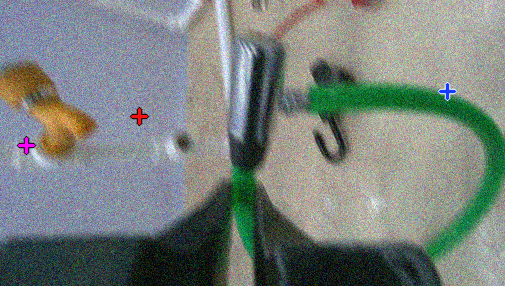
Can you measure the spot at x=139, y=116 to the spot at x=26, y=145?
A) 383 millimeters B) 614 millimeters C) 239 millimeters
A
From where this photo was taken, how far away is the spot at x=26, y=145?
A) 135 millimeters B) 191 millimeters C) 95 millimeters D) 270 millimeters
D
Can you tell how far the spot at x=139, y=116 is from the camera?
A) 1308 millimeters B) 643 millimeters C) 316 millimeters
B
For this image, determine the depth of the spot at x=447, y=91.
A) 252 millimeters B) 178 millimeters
A
